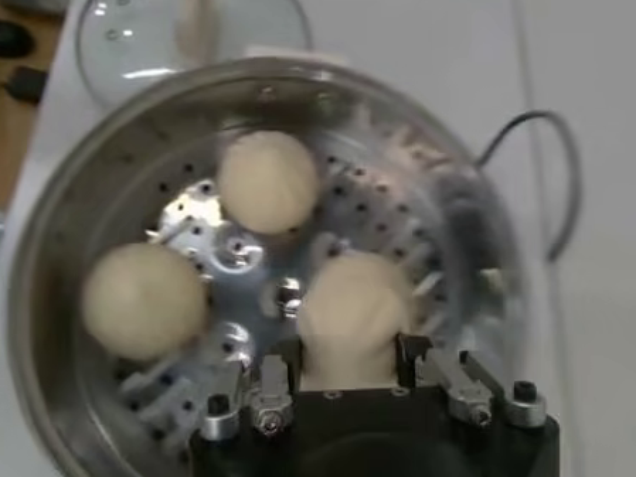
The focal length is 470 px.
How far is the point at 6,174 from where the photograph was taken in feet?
4.338

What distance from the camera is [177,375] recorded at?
30.6cm

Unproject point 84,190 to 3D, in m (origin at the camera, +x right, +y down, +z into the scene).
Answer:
(-0.148, -0.030, 0.298)

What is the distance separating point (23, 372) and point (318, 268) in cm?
18.2

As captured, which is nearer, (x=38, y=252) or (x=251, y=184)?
(x=38, y=252)

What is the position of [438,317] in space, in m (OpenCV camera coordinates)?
(0.078, 0.052, 0.304)

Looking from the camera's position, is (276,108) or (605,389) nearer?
(276,108)

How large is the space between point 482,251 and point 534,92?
1.240 ft

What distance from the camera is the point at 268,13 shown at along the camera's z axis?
0.604m

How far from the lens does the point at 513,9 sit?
0.619 m

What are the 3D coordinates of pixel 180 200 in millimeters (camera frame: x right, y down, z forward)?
(-102, -28, 352)

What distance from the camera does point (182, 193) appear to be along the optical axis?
1.161 ft

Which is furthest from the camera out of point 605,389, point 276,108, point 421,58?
point 421,58

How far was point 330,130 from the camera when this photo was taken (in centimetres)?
35.4

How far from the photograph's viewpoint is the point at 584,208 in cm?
53.2

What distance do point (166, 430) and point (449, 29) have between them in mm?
564

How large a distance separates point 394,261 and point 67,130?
16.64 inches

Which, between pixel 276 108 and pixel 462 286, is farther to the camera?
pixel 276 108

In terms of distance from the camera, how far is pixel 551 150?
1.787ft

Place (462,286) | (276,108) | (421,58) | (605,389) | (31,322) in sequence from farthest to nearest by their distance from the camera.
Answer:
(421,58), (605,389), (276,108), (462,286), (31,322)

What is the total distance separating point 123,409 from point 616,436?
18.58 inches

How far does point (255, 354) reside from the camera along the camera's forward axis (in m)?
0.314

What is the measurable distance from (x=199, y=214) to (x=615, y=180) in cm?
49.3
